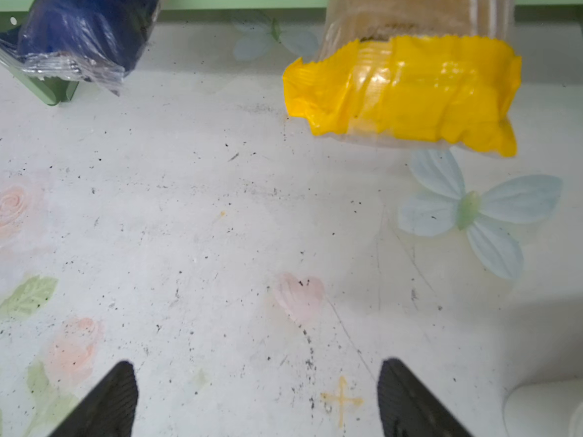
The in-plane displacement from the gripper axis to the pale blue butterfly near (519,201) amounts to 0.193 m to the right and 0.029 m down.
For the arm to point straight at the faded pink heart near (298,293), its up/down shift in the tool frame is 0.085 m down.
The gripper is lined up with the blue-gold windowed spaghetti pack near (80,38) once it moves 0.076 m to the left and 0.077 m up.
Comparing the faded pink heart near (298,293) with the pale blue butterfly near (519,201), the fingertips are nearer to the faded pink heart.
